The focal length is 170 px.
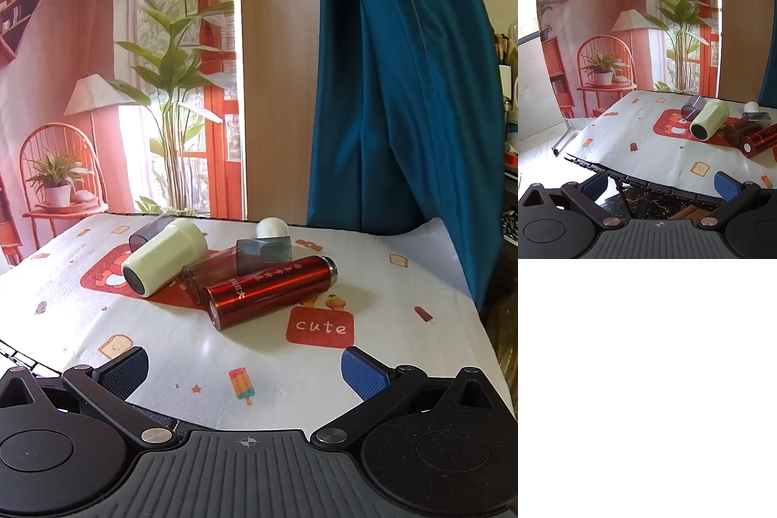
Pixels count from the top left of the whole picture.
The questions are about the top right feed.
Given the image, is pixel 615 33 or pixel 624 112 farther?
pixel 615 33

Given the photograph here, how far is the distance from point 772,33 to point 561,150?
1.588 metres

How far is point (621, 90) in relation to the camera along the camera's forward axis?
104.6cm

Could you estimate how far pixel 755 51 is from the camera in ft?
1.911

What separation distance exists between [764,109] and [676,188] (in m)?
0.546

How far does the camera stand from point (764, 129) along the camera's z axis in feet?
1.400

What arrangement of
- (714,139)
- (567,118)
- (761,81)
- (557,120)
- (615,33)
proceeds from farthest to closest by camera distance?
(557,120) → (567,118) → (615,33) → (761,81) → (714,139)

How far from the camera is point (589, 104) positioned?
1.178 metres

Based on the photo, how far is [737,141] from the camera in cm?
40.9

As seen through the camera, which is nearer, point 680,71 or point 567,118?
point 680,71

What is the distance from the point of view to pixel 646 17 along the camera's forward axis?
736 millimetres

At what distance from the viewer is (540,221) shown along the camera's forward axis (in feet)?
0.170

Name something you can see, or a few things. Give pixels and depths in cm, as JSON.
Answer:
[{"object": "brown translucent cup", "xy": [738, 130], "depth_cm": 40.4}, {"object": "photo backdrop", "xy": [609, 38], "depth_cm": 85.0}, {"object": "white cup", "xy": [751, 107], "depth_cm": 51.0}, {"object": "red metal flask", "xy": [764, 139], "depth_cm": 36.4}, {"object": "pale green cup", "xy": [710, 119], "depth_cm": 44.4}]

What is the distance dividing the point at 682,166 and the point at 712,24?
28.76 inches

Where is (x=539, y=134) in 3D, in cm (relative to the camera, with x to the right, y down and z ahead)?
(-120.8, 4.4, 155.7)

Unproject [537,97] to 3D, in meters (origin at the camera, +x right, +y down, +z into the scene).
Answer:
(-1.149, -0.335, 1.427)

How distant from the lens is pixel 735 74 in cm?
75.1

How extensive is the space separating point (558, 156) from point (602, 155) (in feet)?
3.258
